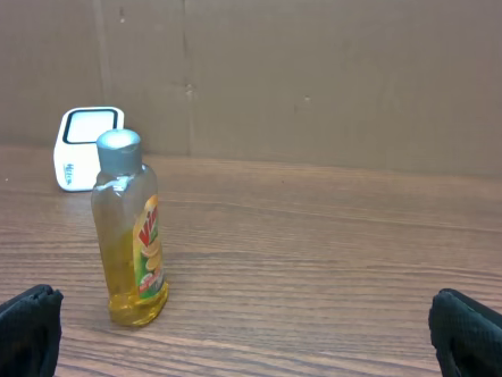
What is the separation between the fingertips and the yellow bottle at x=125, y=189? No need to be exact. 20 centimetres
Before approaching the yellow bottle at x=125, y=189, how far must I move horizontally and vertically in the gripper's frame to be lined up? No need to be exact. 10 centimetres left, 5 centimetres down
